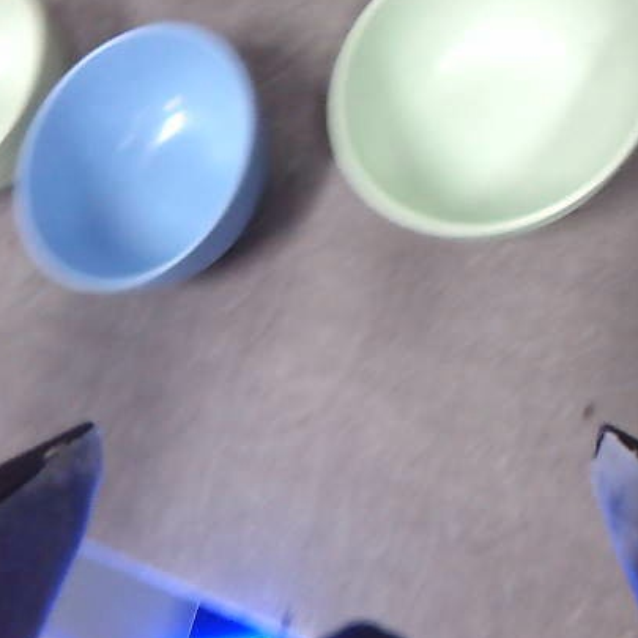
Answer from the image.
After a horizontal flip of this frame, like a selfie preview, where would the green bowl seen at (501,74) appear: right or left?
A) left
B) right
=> A)
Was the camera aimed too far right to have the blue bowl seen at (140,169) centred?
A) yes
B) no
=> A)
